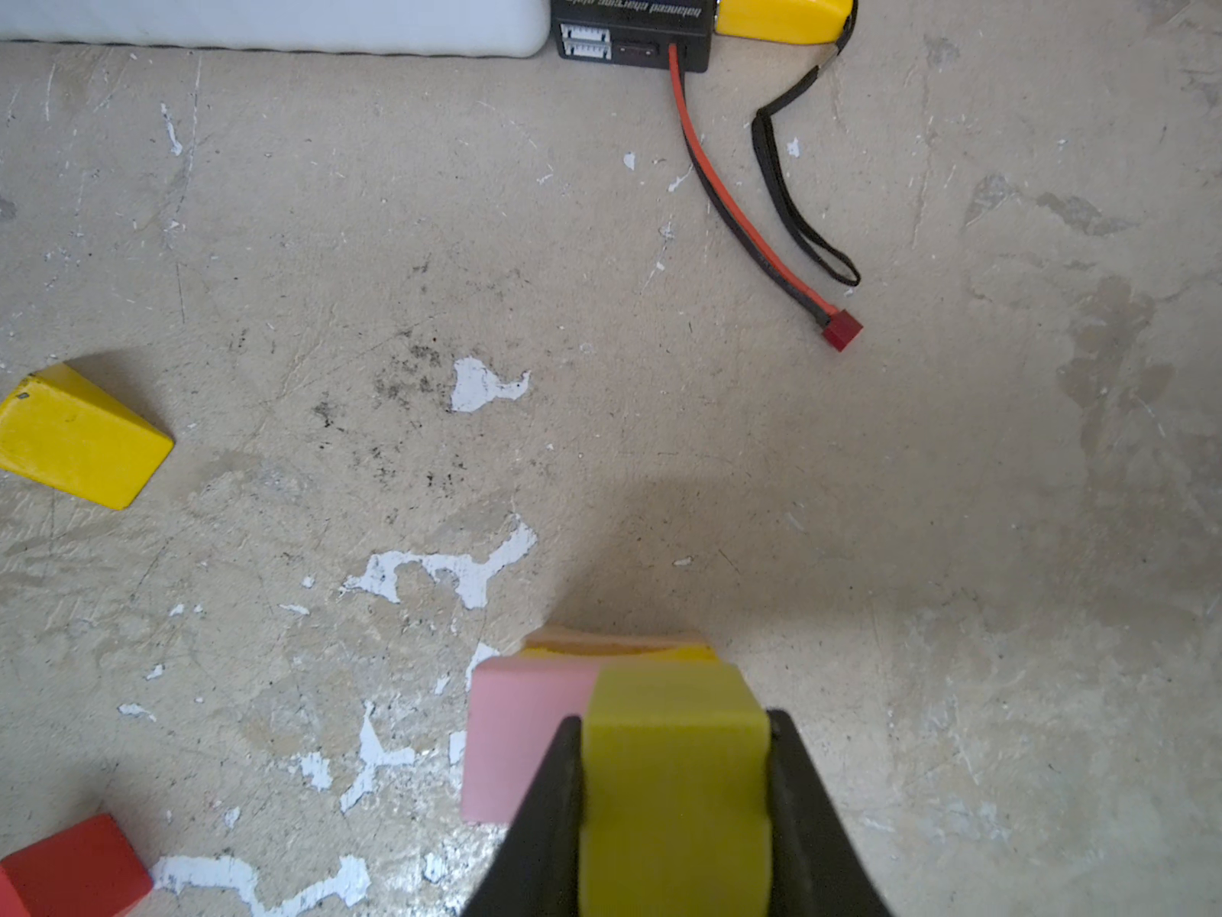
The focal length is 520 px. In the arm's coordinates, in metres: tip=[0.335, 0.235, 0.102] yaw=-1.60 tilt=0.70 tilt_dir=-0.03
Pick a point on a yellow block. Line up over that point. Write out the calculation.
Yellow block: at (63, 434)
Going straight down, the gripper lands at: (658, 749)
Error right in the picture ≈ -0.203 m
Error up in the picture ≈ 0.076 m
Picture right, in the arm's axes = (cos(yaw), sin(yaw)) = (cos(-1.60), sin(-1.60)) = (-0.029, -1.000)
Picture up, in the arm's axes = (-sin(yaw), cos(yaw)) = (1.000, -0.029)
Move = error right · picture right + error up · picture up = -0.203 · (-0.029, -1.000) + 0.076 · (1.000, -0.029) = (0.082, 0.201) m
Target = tip + move = (0.335, 0.235) + (0.082, 0.201) = (0.417, 0.436) m
Length of the move = √(0.082² + 0.201²) = 0.217 m
Lined up to begin with (within 0.02 m)? 0.217 ≥ 0.02, so no
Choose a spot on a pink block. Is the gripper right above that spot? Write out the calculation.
Pink block: at (525, 692)
Going straight down, the gripper lands at: (658, 749)
Error right in the picture ≈ -0.028 m
Error up in the picture ≈ 0.006 m
Picture right, in the arm's axes = (cos(yaw), sin(yaw)) = (cos(-1.60), sin(-1.60)) = (-0.029, -1.000)
Picture up, in the arm's axes = (-sin(yaw), cos(yaw)) = (1.000, -0.029)
Move = error right · picture right + error up · picture up = -0.028 · (-0.029, -1.000) + 0.006 · (1.000, -0.029) = (0.007, 0.028) m
Target = tip + move = (0.335, 0.235) + (0.007, 0.028) = (0.342, 0.263) m
Length of the move = √(0.007² + 0.028²) = 0.029 m
Lined up (within 0.02 m)? 0.029 ≥ 0.02, so no
